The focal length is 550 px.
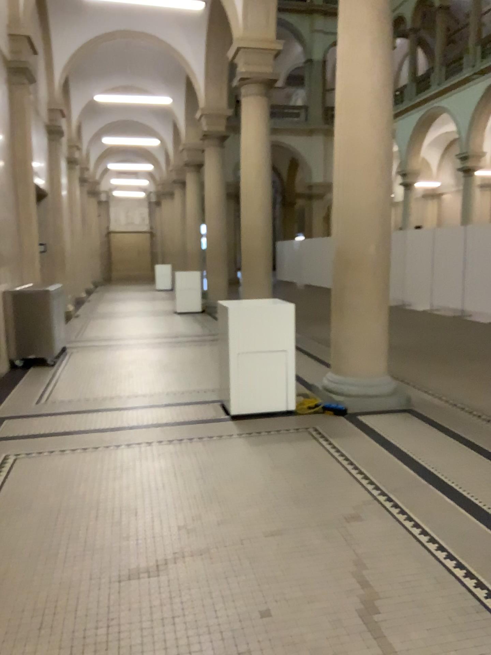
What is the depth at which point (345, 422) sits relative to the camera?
4637mm

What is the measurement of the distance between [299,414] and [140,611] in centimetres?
278

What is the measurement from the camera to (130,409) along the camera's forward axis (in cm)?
493

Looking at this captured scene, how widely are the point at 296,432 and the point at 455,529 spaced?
1704mm

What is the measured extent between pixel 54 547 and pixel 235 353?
2.38 meters

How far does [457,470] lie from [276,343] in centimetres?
187

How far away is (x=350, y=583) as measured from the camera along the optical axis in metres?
2.43

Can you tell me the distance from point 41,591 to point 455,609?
176 cm

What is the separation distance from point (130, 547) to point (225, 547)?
0.47m

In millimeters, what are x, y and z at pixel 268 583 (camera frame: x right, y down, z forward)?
(98, 1143, 2438)

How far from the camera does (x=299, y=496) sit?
3299 mm

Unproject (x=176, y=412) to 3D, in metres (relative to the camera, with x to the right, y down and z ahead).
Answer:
(-0.63, 0.77, 4.91)

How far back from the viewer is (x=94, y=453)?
4.04m

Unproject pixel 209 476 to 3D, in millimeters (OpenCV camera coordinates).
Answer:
(-242, 987, 3609)

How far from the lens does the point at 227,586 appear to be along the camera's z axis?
7.96 ft

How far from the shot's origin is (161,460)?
12.7 ft

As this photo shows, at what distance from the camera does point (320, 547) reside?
8.93 feet

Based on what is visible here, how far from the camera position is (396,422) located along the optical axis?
180 inches
